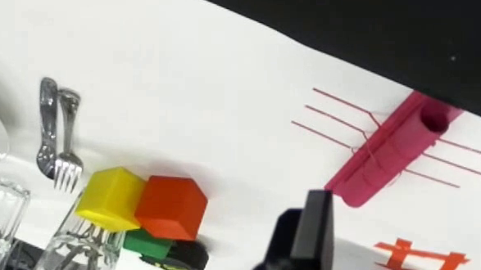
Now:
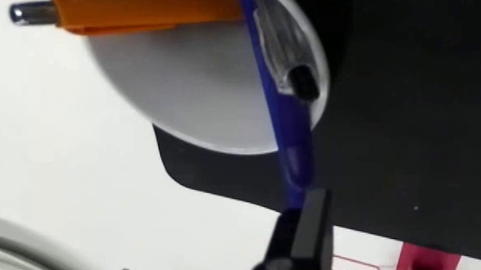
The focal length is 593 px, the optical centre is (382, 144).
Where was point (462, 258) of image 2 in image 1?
[463, 114]
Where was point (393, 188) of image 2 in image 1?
[438, 34]
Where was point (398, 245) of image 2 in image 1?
[406, 93]
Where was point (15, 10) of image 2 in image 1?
out of view
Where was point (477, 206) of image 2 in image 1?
out of view
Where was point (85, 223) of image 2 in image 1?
[16, 14]
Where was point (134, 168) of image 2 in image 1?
out of view
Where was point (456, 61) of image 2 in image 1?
out of view
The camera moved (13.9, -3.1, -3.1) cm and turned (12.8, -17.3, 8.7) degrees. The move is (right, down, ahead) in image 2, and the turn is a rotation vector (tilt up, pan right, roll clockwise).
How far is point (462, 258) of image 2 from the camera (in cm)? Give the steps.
In image 1: (463, 114)
Lens distortion: small
Corrected for the turn = (463, 114) rotated by (-12.8, 17.3, -8.7) degrees = (666, 223)
Parallax in x = 666 − 462 = 204 px
Pixels from centre = 666 − 382 = 284 px
Depth = (focal length × move right − pixels from centre × move ahead) ÷ parallax = (593 × 13.9 − 284 × (-3.1)) ÷ 204 = (8242.7 − (-880.4)) ÷ 204 = 9123.1 ÷ 204 = 44.7 cm
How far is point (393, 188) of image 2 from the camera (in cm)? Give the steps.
In image 1: (438, 34)
Lens distortion: small
Corrected for the turn = (438, 34) rotated by (-12.8, 17.3, -8.7) degrees = (618, 143)
Parallax in x = 618 − 393 = 225 px
Pixels from centre = 618 − 382 = 236 px
Depth = (focal length × move right − pixels from centre × move ahead) ÷ parallax = (593 × 13.9 − 236 × (-3.1)) ÷ 225 = (8242.7 − (-731.6)) ÷ 225 = 8974.3 ÷ 225 = 39.9 cm
